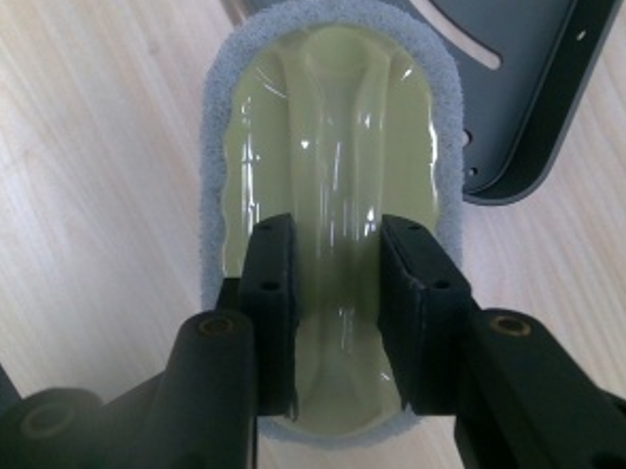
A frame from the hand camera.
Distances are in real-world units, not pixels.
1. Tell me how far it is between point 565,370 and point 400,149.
6.0 cm.
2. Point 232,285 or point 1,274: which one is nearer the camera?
Point 232,285.
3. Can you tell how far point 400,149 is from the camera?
10.7 cm.
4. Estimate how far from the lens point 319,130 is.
9.5 cm.
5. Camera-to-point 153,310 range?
24.2 cm.
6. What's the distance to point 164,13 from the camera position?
21.8 cm.
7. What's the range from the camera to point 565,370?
6.3 cm.
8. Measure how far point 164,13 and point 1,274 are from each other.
15.8 cm.
